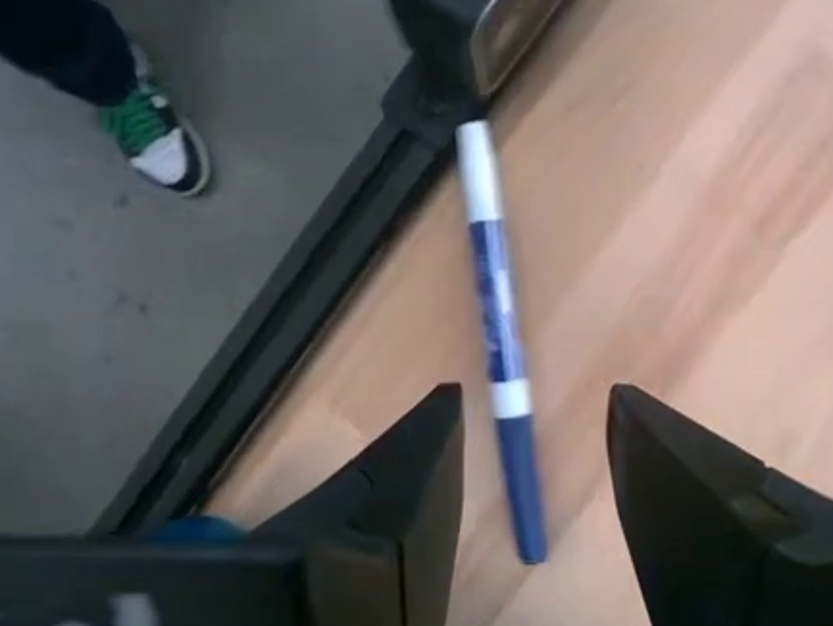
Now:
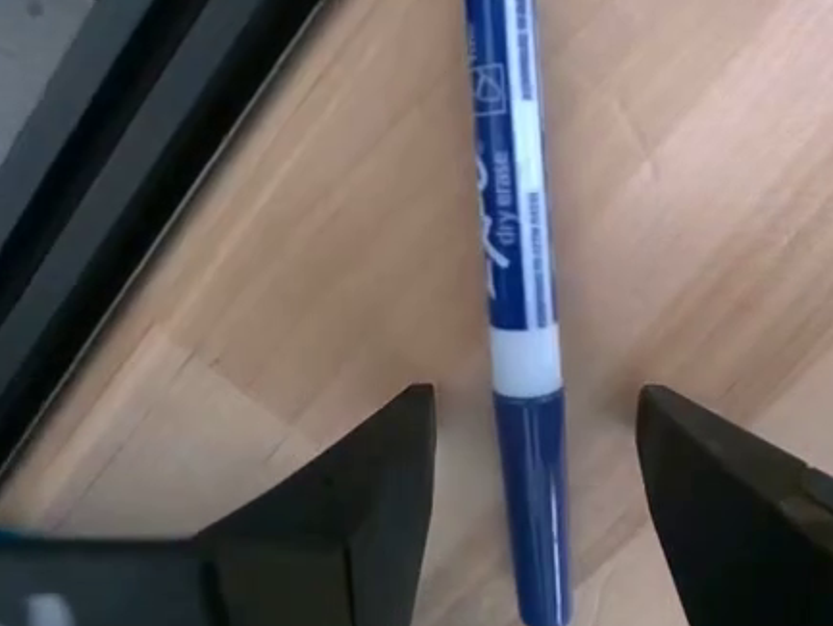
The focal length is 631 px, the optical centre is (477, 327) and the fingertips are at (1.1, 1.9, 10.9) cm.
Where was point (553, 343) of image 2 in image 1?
[524, 388]
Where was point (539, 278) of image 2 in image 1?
[514, 354]
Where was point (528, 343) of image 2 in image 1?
[510, 388]
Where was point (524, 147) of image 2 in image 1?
[502, 291]
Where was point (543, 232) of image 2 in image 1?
[515, 331]
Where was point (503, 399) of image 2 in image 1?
[499, 421]
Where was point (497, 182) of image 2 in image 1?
[490, 308]
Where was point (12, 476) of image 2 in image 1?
[222, 485]
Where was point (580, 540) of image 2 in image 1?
[550, 510]
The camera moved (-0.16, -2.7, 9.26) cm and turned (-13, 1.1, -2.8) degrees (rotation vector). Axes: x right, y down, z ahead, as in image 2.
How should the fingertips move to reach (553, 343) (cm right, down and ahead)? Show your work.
Same point in image 1: (524, 388)
Lens distortion: small
Corrected for the turn = (524, 388) rotated by (13, -1.1, 2.8) degrees = (512, 246)
Shift in y = 246 - 343 = -97 px
Pixels from centre = 246 - 327 = -81 px
Depth = (focal length * move down - pixels from centre * move ahead) / shift = (631 * (-2.7) - (-81) * 9.26) / (-97) = (-1703.7 - (-750.06)) / (-97) = -953.64 / (-97) = 9.8 cm
Right of the camera = (x - centre x) * depth / focal length = (553 - 477) * 9.8 / 631 = 1.2 cm
Down from the camera = (y - centre y) * depth / focal length = (343 - 327) * 9.8 / 631 = 0.2 cm
From the fingertips = (right, down, depth) - fingertips = (1.2, 0.2, 9.8) - (1.1, 1.9, 10.9) = (0.1, -1.7, -1.1) cm
If I closed now, would that point be between the fingertips? no
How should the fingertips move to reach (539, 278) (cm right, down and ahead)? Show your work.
Same point in image 1: (514, 354)
Lens distortion: small
Corrected for the turn = (514, 354) rotated by (13, -1.1, 2.8) degrees = (504, 211)
Shift in y = 211 - 278 = -67 px
Pixels from centre = 211 - 327 = -116 px
Depth = (focal length * move down - pixels from centre * move ahead) / shift = (631 * (-2.7) - (-116) * 9.26) / (-67) = (-1703.7 - (-1074.16)) / (-67) = -629.54 / (-67) = 9.4 cm
Right of the camera = (x - centre x) * depth / focal length = (539 - 477) * 9.4 / 631 = 0.9 cm
Down from the camera = (y - centre y) * depth / focal length = (278 - 327) * 9.4 / 631 = -0.7 cm
From the fingertips = (right, down, depth) - fingertips = (0.9, -0.7, 9.4) - (1.1, 1.9, 10.9) = (-0.2, -2.6, -1.5) cm
If I closed now, would that point be between the fingertips? no
